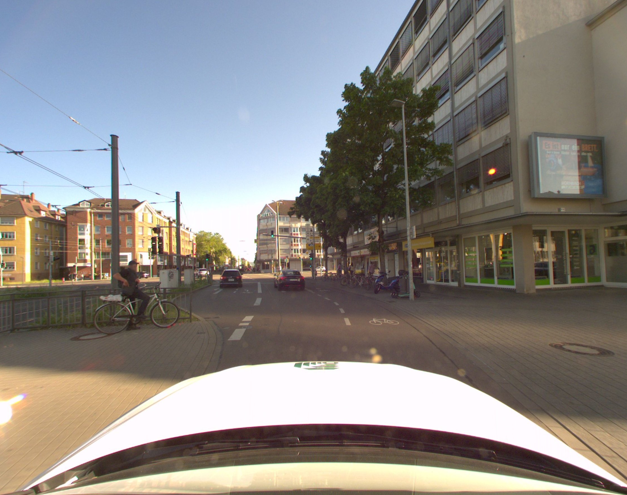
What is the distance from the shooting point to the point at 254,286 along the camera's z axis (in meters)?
22.8

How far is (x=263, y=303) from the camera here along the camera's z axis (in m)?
11.7

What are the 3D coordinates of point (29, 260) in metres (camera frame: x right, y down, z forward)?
(-64.36, 2.99, 61.27)

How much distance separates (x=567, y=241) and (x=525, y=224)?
15.1 ft

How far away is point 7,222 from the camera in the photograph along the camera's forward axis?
59941 mm

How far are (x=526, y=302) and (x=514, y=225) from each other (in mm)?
4204

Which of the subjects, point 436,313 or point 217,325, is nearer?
point 217,325

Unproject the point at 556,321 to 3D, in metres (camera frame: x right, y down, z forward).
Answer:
(6.03, 1.81, 6.70)

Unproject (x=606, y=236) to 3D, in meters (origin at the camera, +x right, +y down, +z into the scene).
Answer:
(13.80, -0.52, 12.86)

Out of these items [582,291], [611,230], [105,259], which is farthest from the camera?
[105,259]

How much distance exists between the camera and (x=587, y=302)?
9.17m

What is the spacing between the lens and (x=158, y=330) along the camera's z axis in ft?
21.5

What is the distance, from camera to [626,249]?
12403 millimetres

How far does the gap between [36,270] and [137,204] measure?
86.9 feet

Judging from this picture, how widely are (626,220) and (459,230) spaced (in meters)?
6.65

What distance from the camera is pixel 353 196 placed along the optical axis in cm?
1340

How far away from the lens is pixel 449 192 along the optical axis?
18.0 m

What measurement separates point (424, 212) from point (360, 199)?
774 centimetres

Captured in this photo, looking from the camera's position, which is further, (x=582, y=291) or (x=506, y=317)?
(x=582, y=291)

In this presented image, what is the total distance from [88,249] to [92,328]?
7549cm

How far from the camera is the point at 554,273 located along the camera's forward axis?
1232cm

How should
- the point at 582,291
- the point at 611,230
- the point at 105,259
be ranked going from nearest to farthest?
1. the point at 582,291
2. the point at 611,230
3. the point at 105,259

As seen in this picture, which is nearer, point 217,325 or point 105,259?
point 217,325
